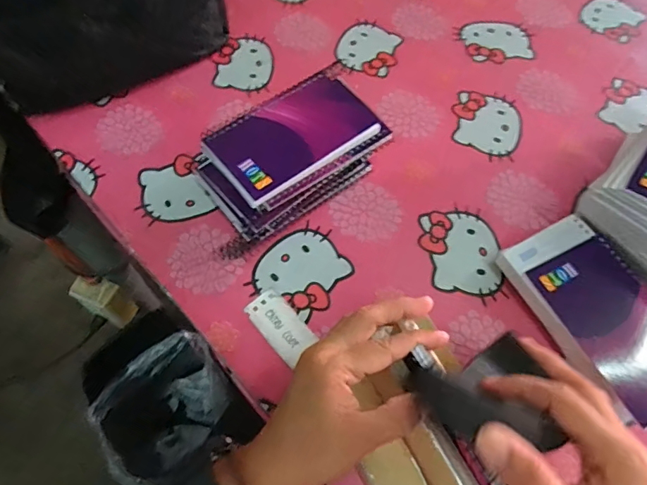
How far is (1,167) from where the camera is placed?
53.9cm

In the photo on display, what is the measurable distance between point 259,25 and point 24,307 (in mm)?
1046

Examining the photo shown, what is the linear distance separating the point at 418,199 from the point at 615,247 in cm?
16.7

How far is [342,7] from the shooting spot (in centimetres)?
57.0

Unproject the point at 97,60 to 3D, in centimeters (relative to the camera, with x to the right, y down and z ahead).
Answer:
(-22.0, -17.7, 44.7)

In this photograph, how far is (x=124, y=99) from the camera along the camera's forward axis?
1.603 feet

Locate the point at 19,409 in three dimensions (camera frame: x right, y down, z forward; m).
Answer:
(-0.711, 0.391, 1.075)

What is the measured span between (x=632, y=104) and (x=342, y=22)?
13.30 inches

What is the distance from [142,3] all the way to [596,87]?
0.483m

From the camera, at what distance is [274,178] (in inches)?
14.49

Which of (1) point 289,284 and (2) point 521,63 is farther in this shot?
(2) point 521,63

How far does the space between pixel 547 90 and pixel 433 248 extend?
0.247 metres

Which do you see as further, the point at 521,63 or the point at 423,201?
the point at 521,63

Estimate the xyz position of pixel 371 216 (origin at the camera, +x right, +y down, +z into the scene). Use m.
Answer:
(0.045, -0.025, 0.432)

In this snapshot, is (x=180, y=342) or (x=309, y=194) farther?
(x=180, y=342)

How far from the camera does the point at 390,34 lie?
1.797ft

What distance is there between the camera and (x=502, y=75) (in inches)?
20.36

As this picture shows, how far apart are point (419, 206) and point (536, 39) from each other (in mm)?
290

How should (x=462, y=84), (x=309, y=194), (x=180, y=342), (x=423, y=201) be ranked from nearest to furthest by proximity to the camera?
(x=309, y=194) < (x=423, y=201) < (x=462, y=84) < (x=180, y=342)

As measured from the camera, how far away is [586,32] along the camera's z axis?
0.561m

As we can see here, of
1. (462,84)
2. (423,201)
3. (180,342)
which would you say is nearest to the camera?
(423,201)

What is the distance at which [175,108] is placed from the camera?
0.479m

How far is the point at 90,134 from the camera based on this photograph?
0.464 m
